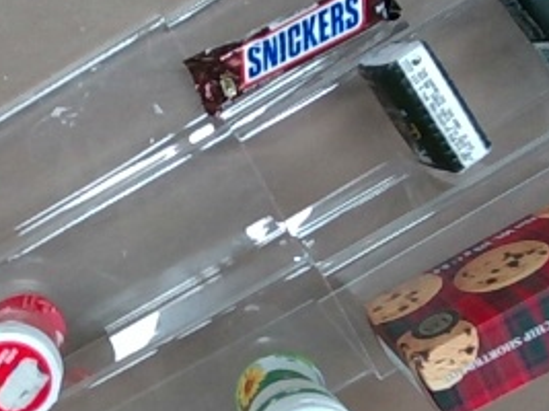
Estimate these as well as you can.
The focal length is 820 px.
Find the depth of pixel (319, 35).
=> About 503 millimetres.
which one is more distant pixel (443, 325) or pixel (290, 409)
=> Pixel (443, 325).
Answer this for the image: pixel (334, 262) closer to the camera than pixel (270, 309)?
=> No.
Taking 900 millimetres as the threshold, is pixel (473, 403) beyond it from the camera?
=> No.
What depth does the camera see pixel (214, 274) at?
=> About 575 millimetres.
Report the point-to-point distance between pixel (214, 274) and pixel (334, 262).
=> About 84 millimetres.
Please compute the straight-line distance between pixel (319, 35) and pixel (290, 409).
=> About 242 millimetres.
